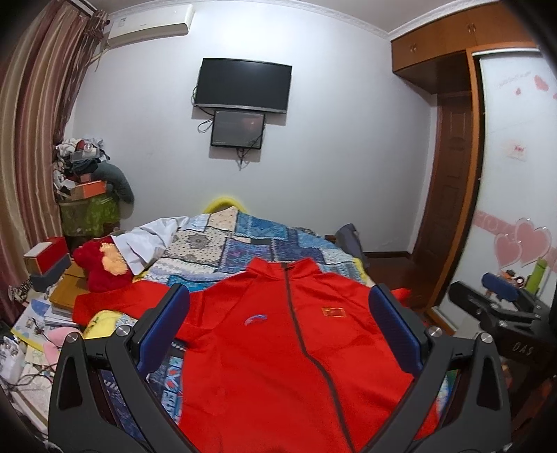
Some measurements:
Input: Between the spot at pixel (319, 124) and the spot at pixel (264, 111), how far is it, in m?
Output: 0.48 meters
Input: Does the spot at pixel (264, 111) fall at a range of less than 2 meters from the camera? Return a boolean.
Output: true
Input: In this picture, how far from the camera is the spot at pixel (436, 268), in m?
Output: 1.79 meters
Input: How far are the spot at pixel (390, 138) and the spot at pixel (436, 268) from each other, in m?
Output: 1.45 meters
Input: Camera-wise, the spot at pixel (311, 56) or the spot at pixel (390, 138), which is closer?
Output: the spot at pixel (311, 56)
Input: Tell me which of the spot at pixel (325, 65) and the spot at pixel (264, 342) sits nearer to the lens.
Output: the spot at pixel (264, 342)
